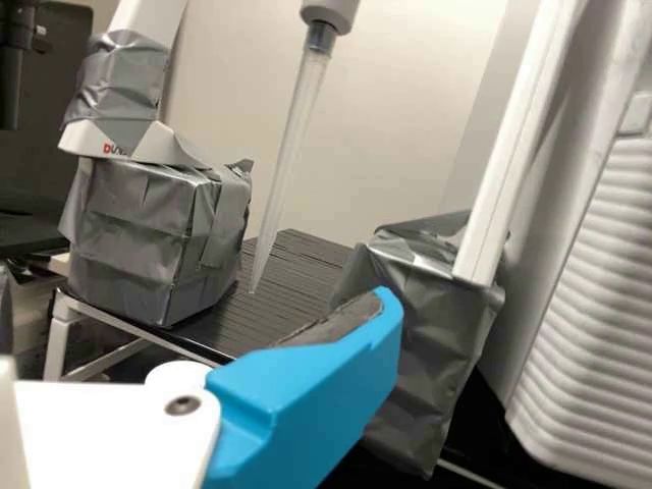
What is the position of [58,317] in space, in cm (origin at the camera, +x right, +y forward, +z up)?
(-21.0, 35.4, -5.7)

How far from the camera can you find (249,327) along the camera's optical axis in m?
0.37

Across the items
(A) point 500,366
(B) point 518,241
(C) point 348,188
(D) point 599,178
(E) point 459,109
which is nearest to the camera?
(D) point 599,178

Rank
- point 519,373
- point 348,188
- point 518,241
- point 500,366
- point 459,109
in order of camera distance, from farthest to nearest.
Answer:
point 348,188 → point 459,109 → point 518,241 → point 500,366 → point 519,373

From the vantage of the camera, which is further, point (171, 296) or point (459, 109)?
point (459, 109)

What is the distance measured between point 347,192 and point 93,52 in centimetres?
80.6

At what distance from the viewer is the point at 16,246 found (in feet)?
1.16

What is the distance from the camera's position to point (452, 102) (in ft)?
3.27

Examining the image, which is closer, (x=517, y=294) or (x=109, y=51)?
(x=517, y=294)

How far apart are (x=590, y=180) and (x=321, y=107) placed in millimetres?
930

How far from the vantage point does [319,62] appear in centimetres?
25.6

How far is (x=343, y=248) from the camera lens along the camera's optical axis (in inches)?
31.01

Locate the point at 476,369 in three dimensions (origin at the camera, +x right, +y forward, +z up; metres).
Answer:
(0.104, 0.310, -0.086)

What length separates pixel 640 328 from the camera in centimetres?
20.1

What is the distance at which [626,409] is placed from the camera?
0.678 feet

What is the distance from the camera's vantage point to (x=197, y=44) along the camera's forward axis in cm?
115.1

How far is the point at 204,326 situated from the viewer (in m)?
0.35

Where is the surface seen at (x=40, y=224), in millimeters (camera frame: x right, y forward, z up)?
(-261, 412, 19)

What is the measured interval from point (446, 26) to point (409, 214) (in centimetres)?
41.7

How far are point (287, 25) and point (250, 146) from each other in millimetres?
293

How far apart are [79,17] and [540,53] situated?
49.6cm

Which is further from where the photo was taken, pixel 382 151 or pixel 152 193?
pixel 382 151

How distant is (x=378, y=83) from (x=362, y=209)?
0.971 ft
